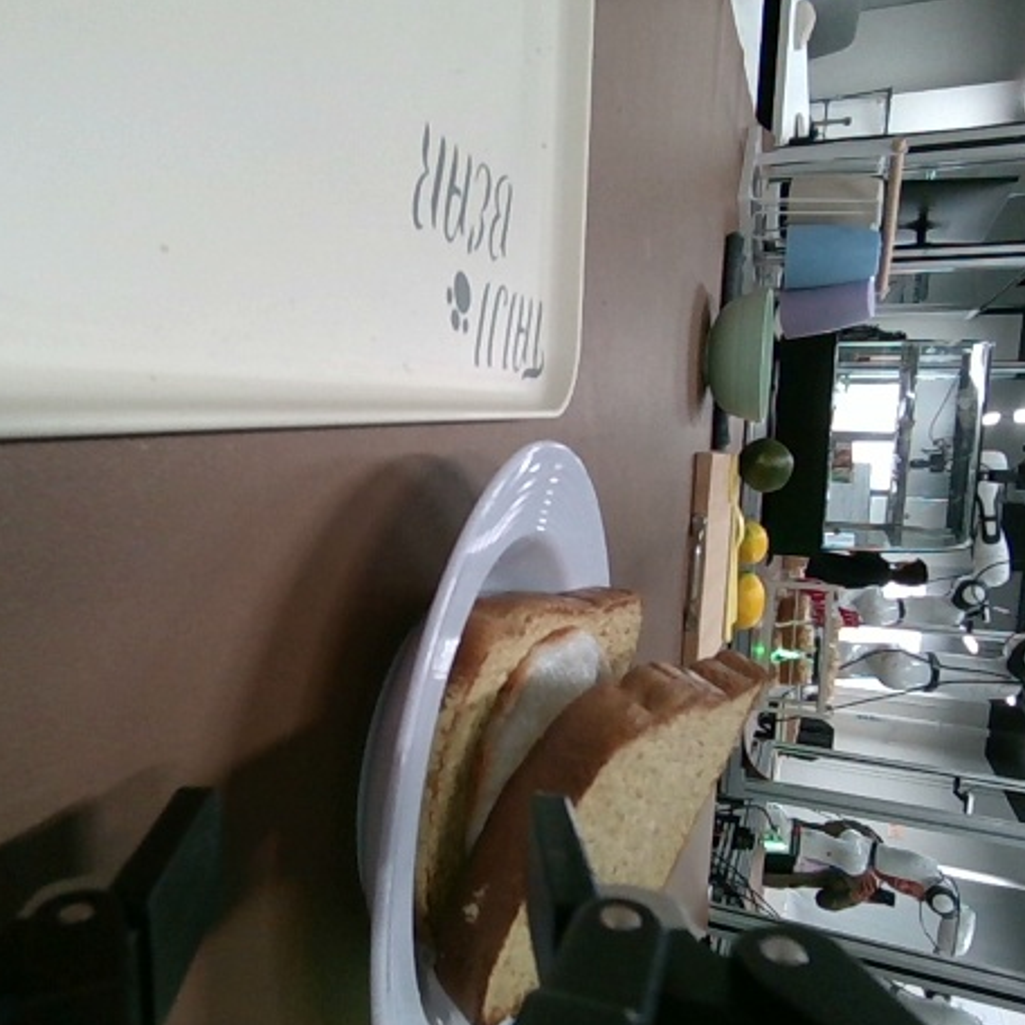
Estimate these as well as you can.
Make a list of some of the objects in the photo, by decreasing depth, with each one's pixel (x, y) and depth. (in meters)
yellow lemon: [754, 547]; 1.167 m
yellow lemon: [751, 599]; 1.157 m
green avocado: [765, 466]; 1.044 m
wooden cutting board: [715, 520]; 0.920 m
green bowl: [742, 336]; 0.833 m
bread slice: [563, 666]; 0.281 m
bread slice: [500, 632]; 0.250 m

